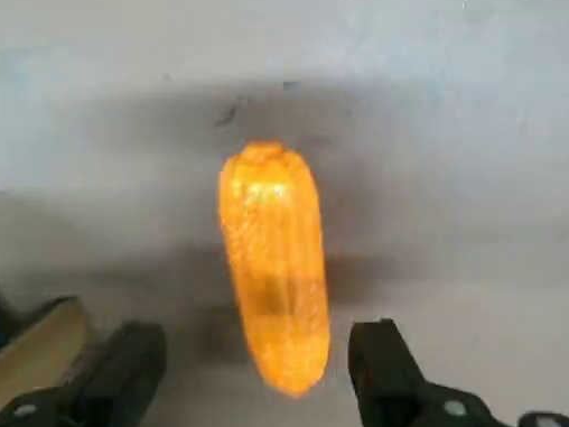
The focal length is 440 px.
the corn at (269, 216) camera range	18.3 cm
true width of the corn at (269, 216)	4.3 cm
